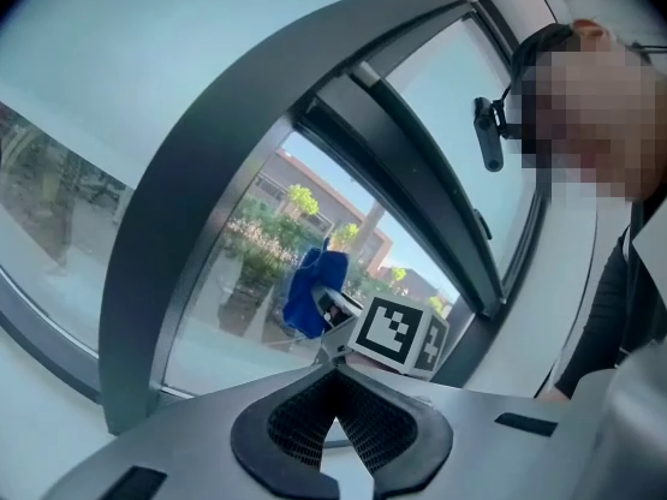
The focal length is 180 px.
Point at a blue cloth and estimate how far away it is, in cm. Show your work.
Location: (305, 291)
Edge pixels: (297, 331), (330, 251)
Size in pixels = sqrt((330 - 297)**2 + (331 - 251)**2) = 87 px
Real size ~ 13.7 cm
Distance = focal length * real size / size in pixels = 180 * 13.7 / 87 = 28.3 cm
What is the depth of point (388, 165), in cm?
23.4
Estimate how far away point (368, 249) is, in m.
0.403
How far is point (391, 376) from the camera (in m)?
0.090
